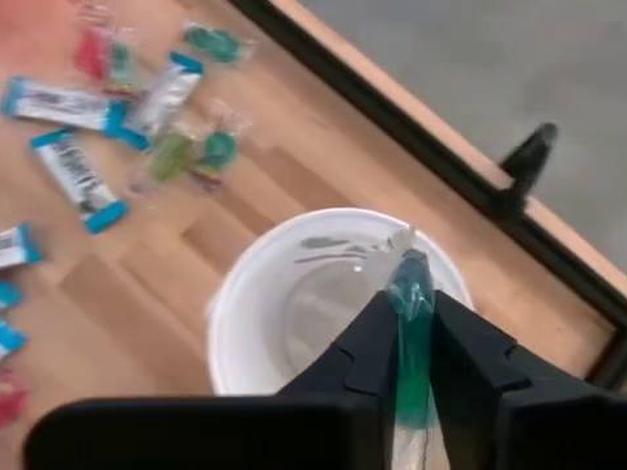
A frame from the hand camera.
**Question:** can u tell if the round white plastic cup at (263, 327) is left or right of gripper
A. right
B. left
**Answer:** B

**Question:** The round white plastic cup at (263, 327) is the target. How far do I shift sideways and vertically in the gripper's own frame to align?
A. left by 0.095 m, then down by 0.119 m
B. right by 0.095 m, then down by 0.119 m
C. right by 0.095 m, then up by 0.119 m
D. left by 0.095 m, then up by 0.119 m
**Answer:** A

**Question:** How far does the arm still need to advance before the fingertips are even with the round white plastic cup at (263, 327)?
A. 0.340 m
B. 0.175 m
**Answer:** B

